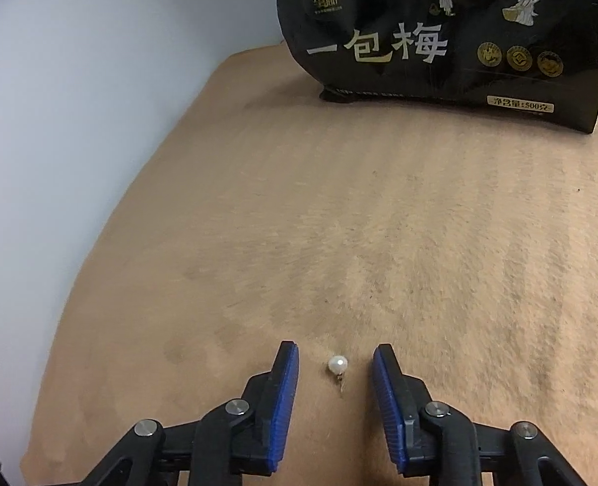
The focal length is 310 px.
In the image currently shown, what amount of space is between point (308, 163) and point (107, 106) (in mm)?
318

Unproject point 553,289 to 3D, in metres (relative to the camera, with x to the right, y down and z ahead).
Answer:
(0.107, 0.017, 0.095)

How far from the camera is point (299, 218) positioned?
0.183 meters

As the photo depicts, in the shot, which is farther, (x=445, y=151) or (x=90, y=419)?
(x=90, y=419)

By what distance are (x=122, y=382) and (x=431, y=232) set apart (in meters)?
0.231

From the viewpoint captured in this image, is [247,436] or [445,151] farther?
[445,151]

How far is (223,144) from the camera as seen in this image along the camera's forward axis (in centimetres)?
29.0

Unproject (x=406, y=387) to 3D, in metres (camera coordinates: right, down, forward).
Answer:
(0.032, 0.044, 0.082)

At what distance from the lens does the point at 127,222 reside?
0.307m

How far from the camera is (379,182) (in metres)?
0.171

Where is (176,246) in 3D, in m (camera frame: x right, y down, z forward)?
(-0.097, 0.001, 0.230)

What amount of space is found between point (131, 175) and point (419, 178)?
37.9cm

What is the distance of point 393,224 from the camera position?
15.1cm

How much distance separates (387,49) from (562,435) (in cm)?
23.9

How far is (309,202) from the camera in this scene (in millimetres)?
187

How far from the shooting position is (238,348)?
0.501ft

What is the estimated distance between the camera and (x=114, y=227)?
321mm

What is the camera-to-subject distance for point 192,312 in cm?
18.3

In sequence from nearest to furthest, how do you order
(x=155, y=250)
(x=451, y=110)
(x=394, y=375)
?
(x=394, y=375) < (x=451, y=110) < (x=155, y=250)

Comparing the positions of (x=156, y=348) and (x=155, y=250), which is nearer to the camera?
(x=156, y=348)

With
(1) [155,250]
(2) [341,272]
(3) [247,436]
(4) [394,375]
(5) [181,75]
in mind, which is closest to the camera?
(3) [247,436]

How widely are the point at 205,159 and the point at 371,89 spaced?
17.1 cm

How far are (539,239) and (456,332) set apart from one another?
61mm
